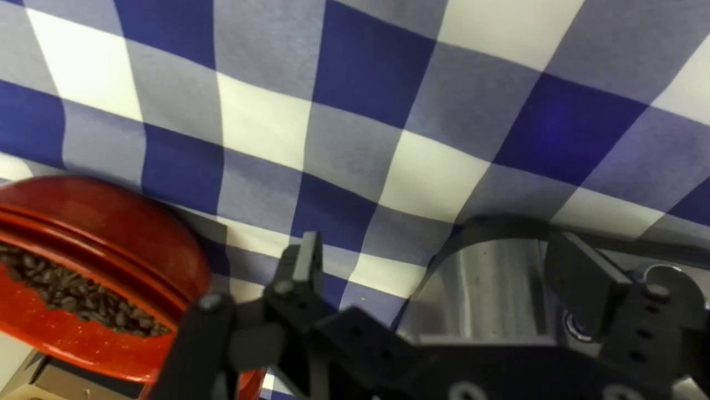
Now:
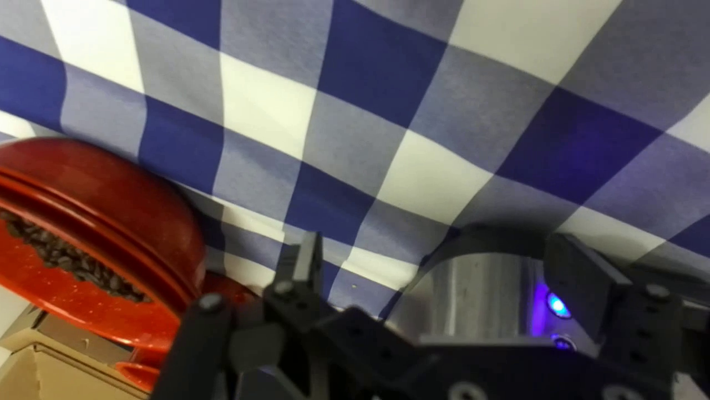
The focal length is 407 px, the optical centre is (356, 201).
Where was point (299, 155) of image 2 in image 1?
[300, 167]
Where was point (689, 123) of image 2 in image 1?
[671, 93]
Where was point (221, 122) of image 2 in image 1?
[220, 142]
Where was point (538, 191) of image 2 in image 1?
[536, 177]
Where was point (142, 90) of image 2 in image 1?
[140, 118]
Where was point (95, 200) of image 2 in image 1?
[102, 230]
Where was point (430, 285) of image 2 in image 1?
[439, 283]
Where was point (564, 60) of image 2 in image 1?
[547, 45]
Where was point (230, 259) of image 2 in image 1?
[236, 285]
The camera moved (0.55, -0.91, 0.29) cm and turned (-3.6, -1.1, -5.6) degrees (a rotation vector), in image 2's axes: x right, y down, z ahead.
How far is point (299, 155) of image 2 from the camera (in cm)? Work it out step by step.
Same point in image 1: (300, 167)
Lens distortion: small
Corrected for the turn = (300, 167) rotated by (3.6, 1.1, 5.6) degrees = (312, 136)
Parallax in y = 136 - 155 = -19 px
Pixels from centre = 136 - 201 = -65 px
Depth = (focal length * move down - pixels from centre * move ahead) / parallax = (407 * (-0.91) - (-65) * 0.29) / (-19) = (-370.37 - (-18.85)) / (-19) = -351.52 / (-19) = 18.5 cm
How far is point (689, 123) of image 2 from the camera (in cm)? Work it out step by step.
Same point in image 1: (671, 93)
Lens distortion: small
Corrected for the turn = (671, 93) rotated by (3.6, 1.1, 5.6) degrees = (700, 96)
Parallax in y = 96 - 123 = -27 px
Pixels from centre = 96 - 201 = -105 px
Depth = (focal length * move down - pixels from centre * move ahead) / parallax = (407 * (-0.91) - (-105) * 0.29) / (-27) = (-370.37 - (-30.45)) / (-27) = -339.92 / (-27) = 12.6 cm
